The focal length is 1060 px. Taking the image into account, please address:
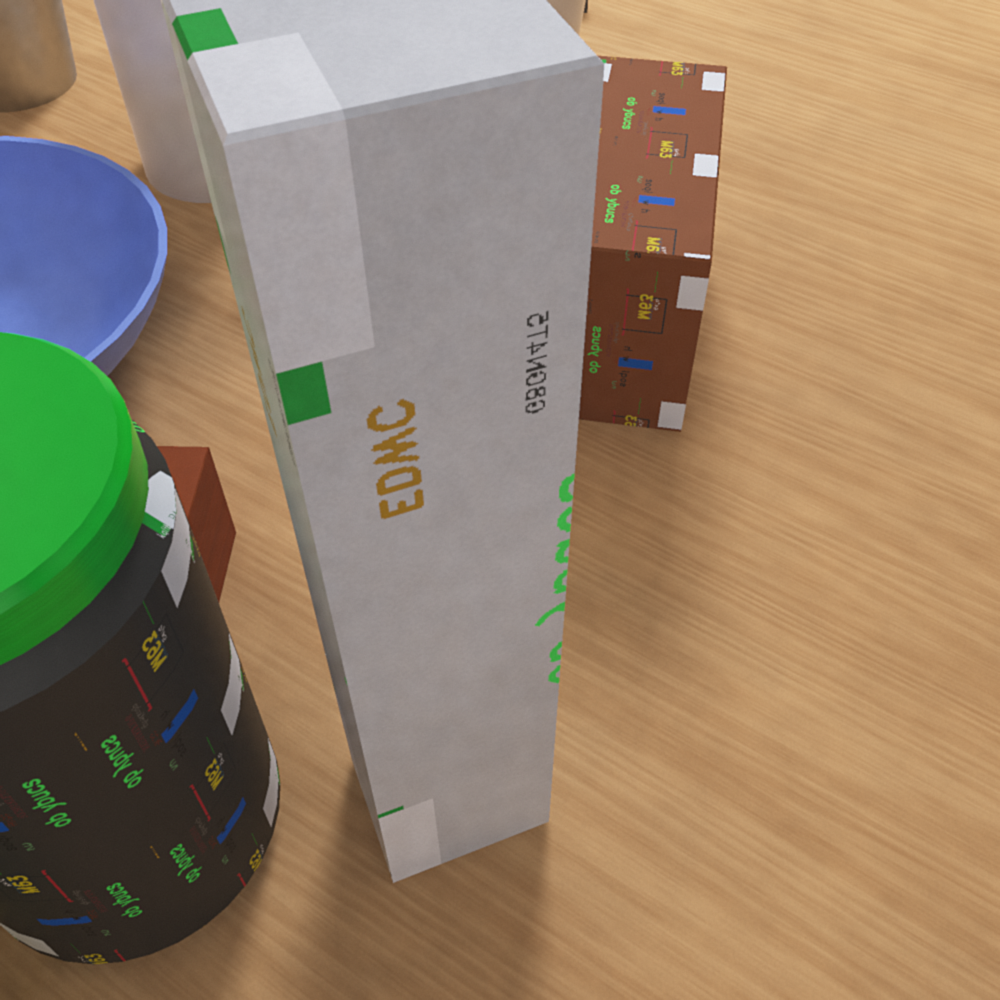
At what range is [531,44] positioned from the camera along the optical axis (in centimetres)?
12.4

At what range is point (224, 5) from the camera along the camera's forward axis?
131 millimetres

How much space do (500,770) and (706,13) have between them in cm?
48.2

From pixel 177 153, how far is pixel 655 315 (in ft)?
0.777

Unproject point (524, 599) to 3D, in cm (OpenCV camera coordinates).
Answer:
(0.5, 1.9, 20.1)

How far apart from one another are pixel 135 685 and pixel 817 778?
192 mm

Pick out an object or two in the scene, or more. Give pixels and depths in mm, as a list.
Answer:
- box [415, 365]: 146 mm

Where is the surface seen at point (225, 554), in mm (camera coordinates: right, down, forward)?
(-88, 18, 342)

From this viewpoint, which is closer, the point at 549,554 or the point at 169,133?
the point at 549,554

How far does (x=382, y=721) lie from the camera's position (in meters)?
0.214

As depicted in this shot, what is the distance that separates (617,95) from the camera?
38.4 cm

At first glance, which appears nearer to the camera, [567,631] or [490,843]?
[490,843]

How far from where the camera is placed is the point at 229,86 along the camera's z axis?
4.66 inches

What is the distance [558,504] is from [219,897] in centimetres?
15.0

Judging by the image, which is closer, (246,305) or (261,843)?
(246,305)

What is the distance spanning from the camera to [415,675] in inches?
8.12

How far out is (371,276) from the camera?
5.20 inches

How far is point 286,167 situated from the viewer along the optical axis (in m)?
0.117
